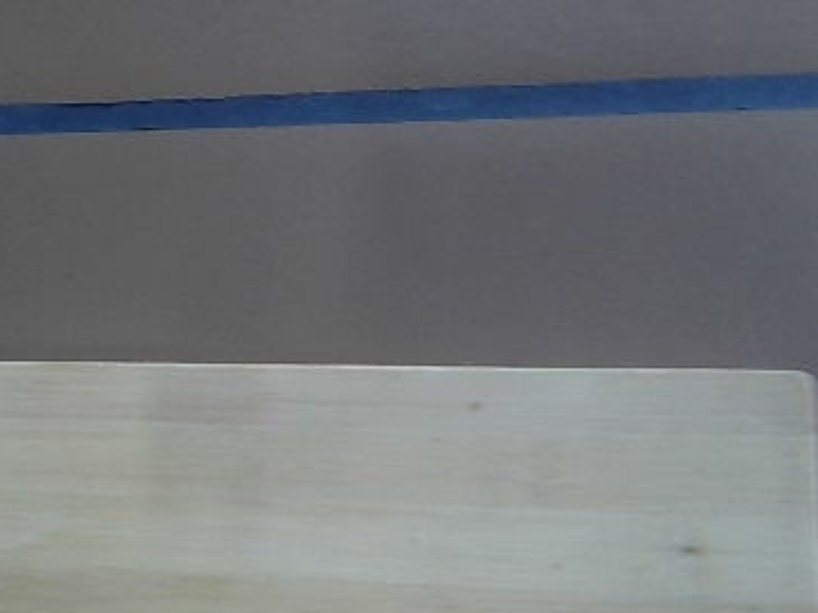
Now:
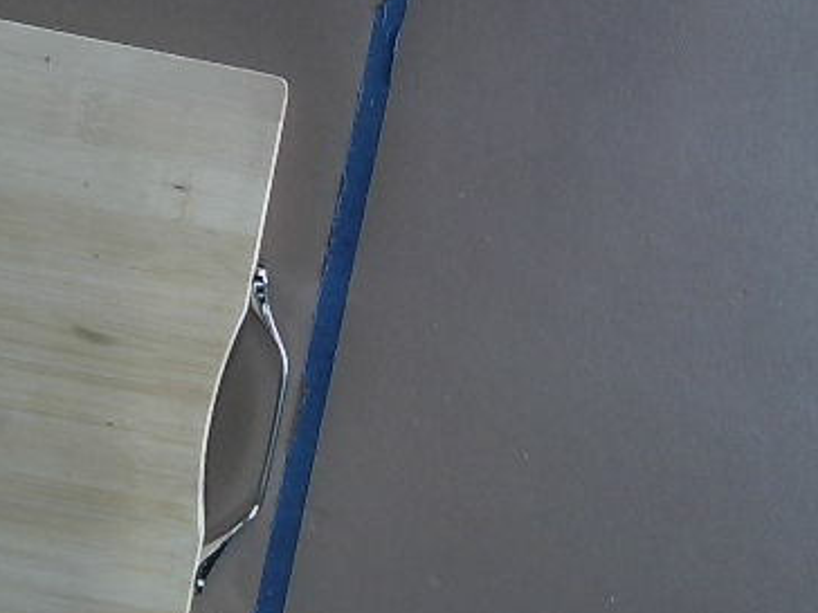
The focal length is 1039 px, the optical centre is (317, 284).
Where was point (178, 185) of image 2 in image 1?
[687, 546]
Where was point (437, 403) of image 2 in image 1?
out of view
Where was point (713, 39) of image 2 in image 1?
out of view
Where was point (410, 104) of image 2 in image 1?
out of view
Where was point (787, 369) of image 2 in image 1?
out of view
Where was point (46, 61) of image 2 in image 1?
[471, 409]
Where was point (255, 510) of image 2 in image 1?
out of view
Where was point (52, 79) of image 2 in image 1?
[484, 430]
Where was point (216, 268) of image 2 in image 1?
out of view
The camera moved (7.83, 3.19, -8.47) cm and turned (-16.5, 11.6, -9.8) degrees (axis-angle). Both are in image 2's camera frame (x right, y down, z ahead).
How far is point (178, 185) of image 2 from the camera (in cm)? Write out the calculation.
In image 1: (687, 546)
Lens distortion: small
With the camera's turn undone = (687, 546) rotated by (16.5, -11.6, 9.8) degrees = (433, 274)
Disparity in x = 433 − 178 = 255 px
Pixels from centre = 433 − 317 = 116 px
Depth = (focal length × move right − pixels from centre × move ahead) / disparity = (1039 × 7.83 − 116 × (-8.47)) / 255 = (8135.37 − (-982.52)) / 255 = 9117.89 / 255 = 35.8 cm
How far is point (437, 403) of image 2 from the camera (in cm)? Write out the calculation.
In image 1: out of view, so can't triangulate
Estimated depth ≈ 37.6 cm
